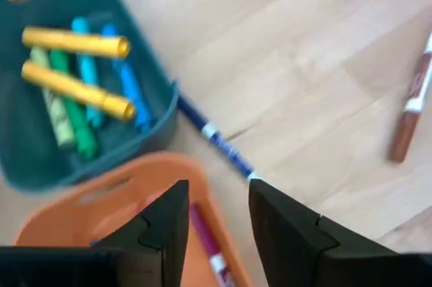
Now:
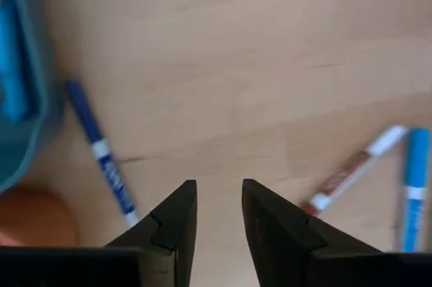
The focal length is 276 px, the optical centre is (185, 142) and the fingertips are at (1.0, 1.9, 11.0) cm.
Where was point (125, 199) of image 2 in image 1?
[243, 162]
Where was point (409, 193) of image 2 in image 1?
out of view
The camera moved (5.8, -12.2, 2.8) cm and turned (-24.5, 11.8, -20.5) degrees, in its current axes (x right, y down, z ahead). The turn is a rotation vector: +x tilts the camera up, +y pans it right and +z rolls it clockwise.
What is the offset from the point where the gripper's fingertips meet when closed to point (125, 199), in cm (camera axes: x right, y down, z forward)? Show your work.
Same point in image 1: (243, 162)
Lens distortion: small
Corrected for the turn = (243, 162) rotated by (24.5, -11.8, 20.5) degrees = (198, 53)
Shift in y = 53 − 199 = -146 px
Pixels from centre = 53 − 142 = -89 px
Depth = (focal length × move down − pixels from centre × move ahead) ÷ shift = (276 × (-12.2) − (-89) × 2.8) ÷ (-146) = (-3367.2 − (-249.2)) ÷ (-146) = -3118 ÷ (-146) = 21.4 cm
Right of the camera = (x − centre x) × depth ÷ focal length = (125 − 185) × 21.4 ÷ 276 = -4.7 cm
Down from the camera = (y − centre y) × depth ÷ focal length = (199 − 142) × 21.4 ÷ 276 = 4.4 cm
Offset = (right, down, depth) − fingertips = (-4.7, 4.4, 21.4) − (1.0, 1.9, 11.0) = (-5.7, 2.5, 10.4) cm
Between the fingers? no
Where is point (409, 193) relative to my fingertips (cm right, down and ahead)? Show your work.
Same point in image 1: out of view, so can't triangulate
Depth by eye ≈ 22.3 cm
Right of the camera ≈ 18.4 cm
Down from the camera ≈ 4.1 cm
Offset = (right, down, depth) − fingertips = (18.4, 4.1, 22.3) − (1.0, 1.9, 11.0) = (17.4, 2.2, 11.3) cm
Between the fingers? no
